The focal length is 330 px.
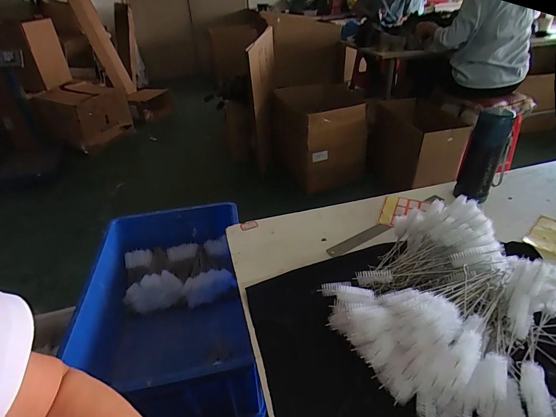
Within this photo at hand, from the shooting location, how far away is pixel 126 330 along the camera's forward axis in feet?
3.350

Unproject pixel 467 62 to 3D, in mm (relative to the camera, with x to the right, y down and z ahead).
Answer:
(1029, -796, 1804)

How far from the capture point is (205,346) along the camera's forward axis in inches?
36.00

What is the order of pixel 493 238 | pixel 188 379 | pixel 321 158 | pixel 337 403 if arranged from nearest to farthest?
pixel 337 403 → pixel 493 238 → pixel 188 379 → pixel 321 158

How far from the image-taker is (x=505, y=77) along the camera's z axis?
1763 mm

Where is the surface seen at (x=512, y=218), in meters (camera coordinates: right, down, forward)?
(0.495, 0.022, 0.700)

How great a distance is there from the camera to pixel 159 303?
3.375ft

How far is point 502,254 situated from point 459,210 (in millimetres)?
93

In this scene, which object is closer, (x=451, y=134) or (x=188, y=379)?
(x=188, y=379)

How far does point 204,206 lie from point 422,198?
2.282 feet

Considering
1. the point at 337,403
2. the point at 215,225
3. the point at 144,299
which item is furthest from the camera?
the point at 215,225

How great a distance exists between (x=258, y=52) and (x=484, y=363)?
5.434 ft

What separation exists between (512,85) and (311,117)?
1.097m

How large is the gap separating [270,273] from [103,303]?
606 mm

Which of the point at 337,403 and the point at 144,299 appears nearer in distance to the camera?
the point at 337,403

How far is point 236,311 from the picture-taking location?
0.987 metres

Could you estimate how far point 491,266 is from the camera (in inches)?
19.05

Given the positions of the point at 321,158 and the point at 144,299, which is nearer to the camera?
the point at 144,299

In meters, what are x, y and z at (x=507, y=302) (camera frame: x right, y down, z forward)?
(0.308, 0.126, 0.446)

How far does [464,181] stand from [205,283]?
2.515 feet

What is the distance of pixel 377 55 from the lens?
184.1cm

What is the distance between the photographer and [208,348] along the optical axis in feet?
2.950

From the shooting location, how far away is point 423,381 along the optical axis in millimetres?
358
